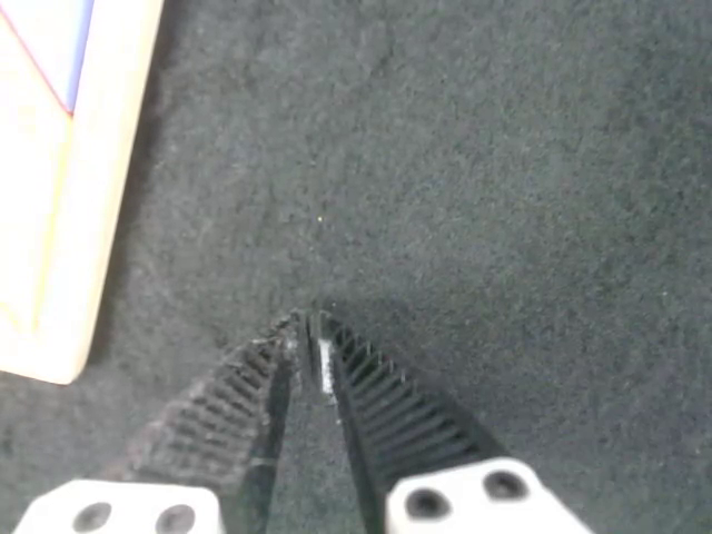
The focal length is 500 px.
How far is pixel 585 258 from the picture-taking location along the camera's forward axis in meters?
0.123

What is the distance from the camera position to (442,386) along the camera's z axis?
129 millimetres

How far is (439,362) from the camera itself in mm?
128

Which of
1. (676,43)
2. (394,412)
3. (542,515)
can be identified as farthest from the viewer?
(676,43)

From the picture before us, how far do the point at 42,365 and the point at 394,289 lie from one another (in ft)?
0.275

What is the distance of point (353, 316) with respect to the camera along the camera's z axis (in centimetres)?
12.4

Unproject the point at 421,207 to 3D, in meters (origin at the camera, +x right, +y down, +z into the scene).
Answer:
(0.017, -0.012, 0.119)

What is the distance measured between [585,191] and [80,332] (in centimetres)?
12.1

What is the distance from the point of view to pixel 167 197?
0.116 metres

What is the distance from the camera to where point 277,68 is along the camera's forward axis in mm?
111

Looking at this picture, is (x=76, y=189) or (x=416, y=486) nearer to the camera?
(x=416, y=486)

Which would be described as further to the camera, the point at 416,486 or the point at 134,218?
the point at 134,218

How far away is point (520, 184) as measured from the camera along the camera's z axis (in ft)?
0.388

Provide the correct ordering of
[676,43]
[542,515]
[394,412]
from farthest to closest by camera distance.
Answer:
[676,43]
[394,412]
[542,515]

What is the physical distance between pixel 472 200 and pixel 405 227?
17 mm

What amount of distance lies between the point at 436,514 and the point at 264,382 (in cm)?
4.0

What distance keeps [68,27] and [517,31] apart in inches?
3.75

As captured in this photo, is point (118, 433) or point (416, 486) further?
point (118, 433)

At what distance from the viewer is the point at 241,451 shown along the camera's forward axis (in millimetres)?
82

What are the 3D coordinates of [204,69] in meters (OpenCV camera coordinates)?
(-0.032, -0.041, 0.110)

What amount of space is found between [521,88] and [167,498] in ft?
0.345

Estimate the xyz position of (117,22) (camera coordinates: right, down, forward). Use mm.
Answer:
(-47, -48, 103)

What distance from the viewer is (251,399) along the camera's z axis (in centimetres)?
9.4
